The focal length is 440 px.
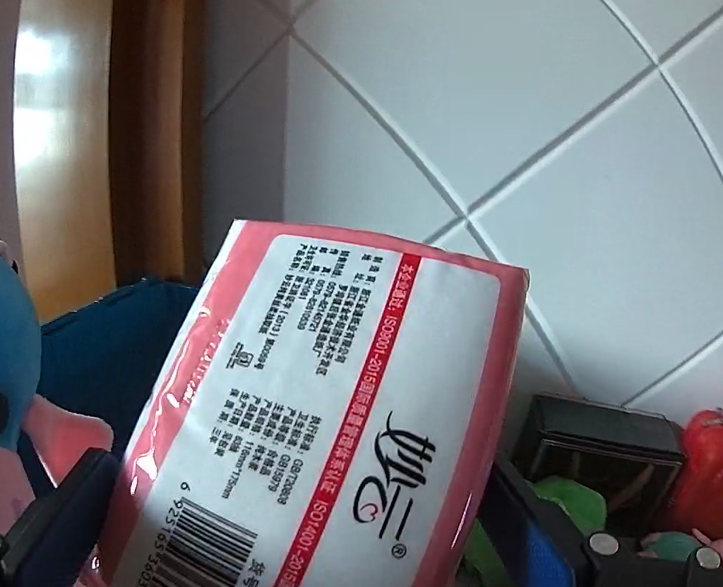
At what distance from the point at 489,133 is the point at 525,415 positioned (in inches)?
18.18

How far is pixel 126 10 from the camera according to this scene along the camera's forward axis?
54.3cm

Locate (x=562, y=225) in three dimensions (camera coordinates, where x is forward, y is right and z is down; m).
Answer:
(0.611, 0.310, -0.107)

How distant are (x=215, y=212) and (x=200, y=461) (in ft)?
2.372

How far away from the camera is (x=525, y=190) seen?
2.012 ft

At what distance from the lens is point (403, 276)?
0.104 meters

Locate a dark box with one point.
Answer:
(603, 451)

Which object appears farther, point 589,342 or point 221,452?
point 589,342

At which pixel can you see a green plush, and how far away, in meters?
(575,501), 0.513 meters

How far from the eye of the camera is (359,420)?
0.089 meters

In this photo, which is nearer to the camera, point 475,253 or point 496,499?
point 496,499

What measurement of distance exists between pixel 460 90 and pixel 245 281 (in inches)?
23.69

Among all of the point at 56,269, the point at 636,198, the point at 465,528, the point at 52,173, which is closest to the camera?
the point at 465,528

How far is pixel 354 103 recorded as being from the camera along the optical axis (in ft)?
2.099

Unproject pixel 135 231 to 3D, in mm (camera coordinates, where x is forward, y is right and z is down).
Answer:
(678, -387, -114)

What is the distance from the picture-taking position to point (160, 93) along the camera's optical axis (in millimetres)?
592

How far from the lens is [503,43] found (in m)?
0.557

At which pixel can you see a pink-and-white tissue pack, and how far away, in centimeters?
(327, 458), 8.5 centimeters

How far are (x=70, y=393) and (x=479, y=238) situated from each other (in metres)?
0.637

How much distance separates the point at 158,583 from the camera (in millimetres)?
73
